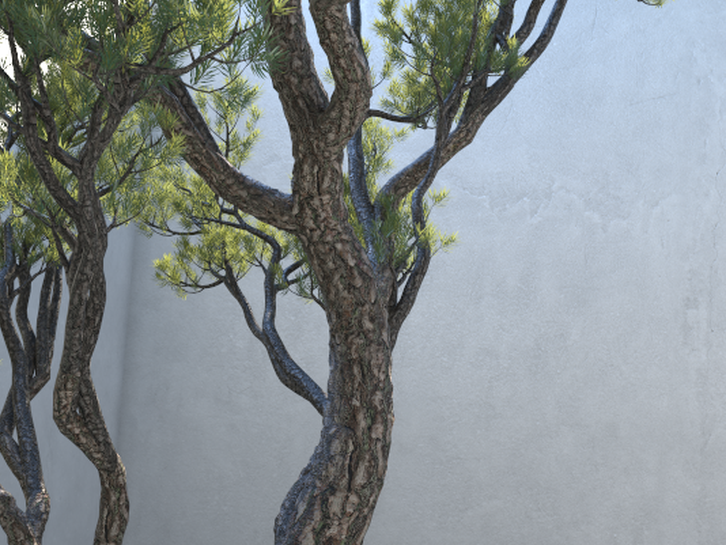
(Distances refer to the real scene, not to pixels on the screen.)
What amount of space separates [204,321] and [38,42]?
3656 millimetres

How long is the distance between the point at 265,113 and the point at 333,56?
136 inches

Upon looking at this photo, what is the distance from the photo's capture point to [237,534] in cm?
522

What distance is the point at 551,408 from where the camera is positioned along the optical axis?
5.00 meters

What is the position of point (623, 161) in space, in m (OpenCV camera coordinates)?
(1.09, -0.46, 5.07)

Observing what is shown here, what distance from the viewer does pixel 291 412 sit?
5236 millimetres

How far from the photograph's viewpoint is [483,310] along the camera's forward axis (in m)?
5.11

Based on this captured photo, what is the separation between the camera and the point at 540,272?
16.7 ft

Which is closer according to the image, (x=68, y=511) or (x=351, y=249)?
(x=351, y=249)

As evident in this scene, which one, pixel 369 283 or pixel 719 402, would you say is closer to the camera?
pixel 369 283

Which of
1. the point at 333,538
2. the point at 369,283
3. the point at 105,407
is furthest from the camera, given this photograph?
the point at 105,407

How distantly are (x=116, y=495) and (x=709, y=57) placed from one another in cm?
367

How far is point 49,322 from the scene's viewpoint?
9.15ft

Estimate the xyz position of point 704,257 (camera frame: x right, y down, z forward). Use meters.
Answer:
(1.40, -0.06, 4.95)

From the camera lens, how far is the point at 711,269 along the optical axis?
4.93 metres

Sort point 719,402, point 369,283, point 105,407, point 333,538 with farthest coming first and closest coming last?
point 105,407 → point 719,402 → point 369,283 → point 333,538

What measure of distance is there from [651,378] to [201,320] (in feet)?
6.48

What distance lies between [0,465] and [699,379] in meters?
2.77

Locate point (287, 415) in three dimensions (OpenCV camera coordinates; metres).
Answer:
(-0.33, 0.63, 5.24)

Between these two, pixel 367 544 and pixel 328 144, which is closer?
pixel 328 144

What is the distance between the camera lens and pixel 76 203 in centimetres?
191

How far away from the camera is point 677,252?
16.3 ft

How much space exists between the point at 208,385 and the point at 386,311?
3140mm
